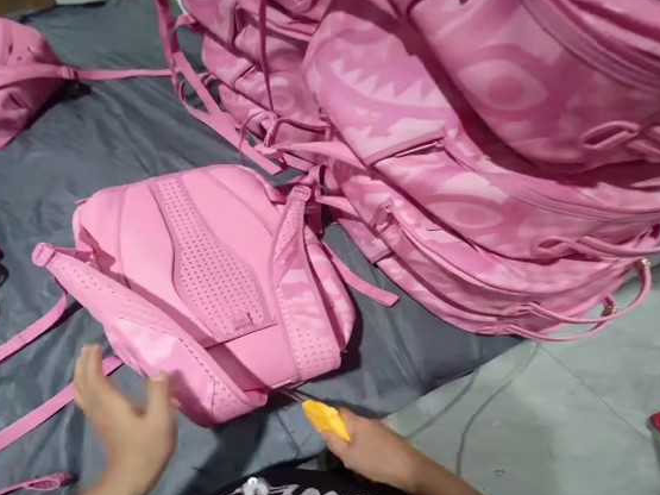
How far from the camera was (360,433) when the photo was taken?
39.6cm

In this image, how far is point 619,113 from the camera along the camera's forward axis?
0.309m

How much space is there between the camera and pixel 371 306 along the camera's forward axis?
66.2 cm

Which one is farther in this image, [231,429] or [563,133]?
[231,429]

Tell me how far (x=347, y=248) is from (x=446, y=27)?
1.481 ft

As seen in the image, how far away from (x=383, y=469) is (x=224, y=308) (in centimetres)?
30.7

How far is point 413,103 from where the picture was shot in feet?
1.378

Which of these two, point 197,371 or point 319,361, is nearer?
point 197,371

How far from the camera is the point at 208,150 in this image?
2.836 feet

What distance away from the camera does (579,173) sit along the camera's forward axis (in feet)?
1.342

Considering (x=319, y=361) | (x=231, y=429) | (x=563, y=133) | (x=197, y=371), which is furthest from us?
(x=231, y=429)

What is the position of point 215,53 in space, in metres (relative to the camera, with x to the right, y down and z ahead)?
(-0.239, -0.519, 0.797)

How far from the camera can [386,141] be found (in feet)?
1.427

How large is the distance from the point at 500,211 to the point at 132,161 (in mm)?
781

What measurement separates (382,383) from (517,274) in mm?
311

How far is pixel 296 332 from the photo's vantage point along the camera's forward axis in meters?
0.452

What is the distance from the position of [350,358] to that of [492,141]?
44.3cm

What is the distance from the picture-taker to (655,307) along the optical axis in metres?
1.741

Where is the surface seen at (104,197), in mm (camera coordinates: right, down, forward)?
(-354, -102, 566)

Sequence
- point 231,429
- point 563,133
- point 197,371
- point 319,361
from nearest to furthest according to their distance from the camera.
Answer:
point 563,133, point 197,371, point 319,361, point 231,429

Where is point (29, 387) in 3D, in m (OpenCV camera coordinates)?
(-0.492, 0.305, 0.541)

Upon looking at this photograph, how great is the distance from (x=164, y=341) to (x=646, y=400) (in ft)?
6.055
